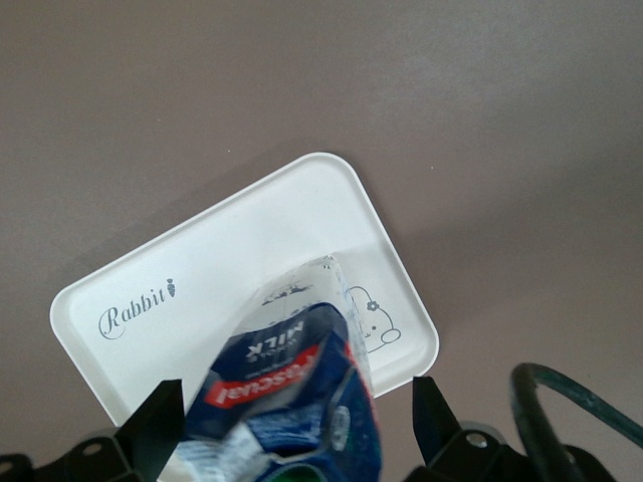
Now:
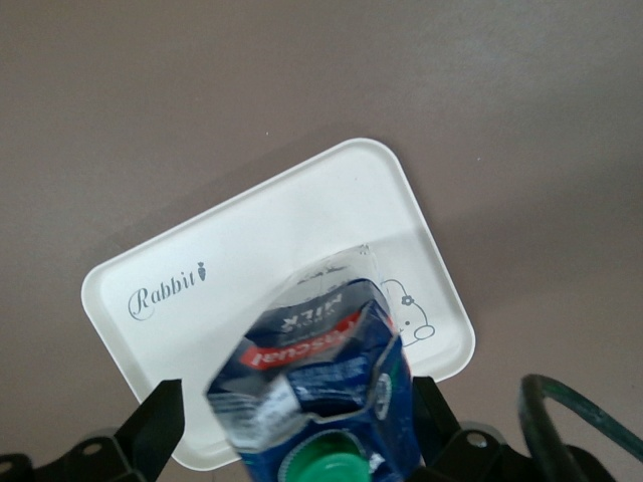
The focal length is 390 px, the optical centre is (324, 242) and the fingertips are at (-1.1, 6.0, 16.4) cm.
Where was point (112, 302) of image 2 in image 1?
[81, 323]
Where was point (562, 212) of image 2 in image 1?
[513, 215]
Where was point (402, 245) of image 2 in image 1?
[364, 253]
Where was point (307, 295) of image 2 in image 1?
[272, 319]
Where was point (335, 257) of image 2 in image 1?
[299, 271]
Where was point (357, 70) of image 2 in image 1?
[312, 88]
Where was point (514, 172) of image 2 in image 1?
[466, 179]
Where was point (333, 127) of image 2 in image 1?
[292, 142]
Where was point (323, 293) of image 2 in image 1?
[286, 318]
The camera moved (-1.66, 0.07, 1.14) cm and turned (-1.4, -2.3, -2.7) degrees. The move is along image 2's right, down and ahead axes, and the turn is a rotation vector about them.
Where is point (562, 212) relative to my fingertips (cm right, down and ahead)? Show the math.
Match in image 1: (513, 215)
Lens distortion: small
With the camera's turn undone = (513, 215) rotated by (1.4, 2.3, 2.7) degrees = (534, 214)
Parallax in x = 534 - 562 = -28 px
Pixels from centre = 534 - 324 = 210 px
Depth = (focal length * move right - pixels from centre * move ahead) / parallax = (390 * (-1.66) - 210 * 1.14) / (-28) = (-647.4 - 239.4) / (-28) = -886.8 / (-28) = 31.7 cm
Right of the camera ~ 19.6 cm
Down from the camera ~ -2.5 cm
From the fingertips = (right, down, depth) - fingertips = (19.6, -2.5, 31.7) - (-1.1, 6.0, 16.4) = (20.7, -8.5, 15.3) cm
Between the fingers? no
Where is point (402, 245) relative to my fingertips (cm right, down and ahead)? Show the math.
Match in image 1: (364, 253)
Lens distortion: small
With the camera's turn undone = (364, 253) rotated by (1.4, 2.3, 2.7) degrees = (380, 246)
Parallax in x = 380 - 402 = -22 px
Pixels from centre = 380 - 324 = 56 px
Depth = (focal length * move right - pixels from centre * move ahead) / parallax = (390 * (-1.66) - 56 * 1.14) / (-22) = (-647.4 - 63.84) / (-22) = -711.24 / (-22) = 32.3 cm
Right of the camera = (x - centre x) * depth / focal length = (402 - 324) * 32.3 / 390 = 6.5 cm
Down from the camera = (y - centre y) * depth / focal length = (245 - 242) * 32.3 / 390 = 0.2 cm
From the fingertips = (right, down, depth) - fingertips = (6.5, 0.2, 32.3) - (-1.1, 6.0, 16.4) = (7.6, -5.8, 15.9) cm
Between the fingers? no
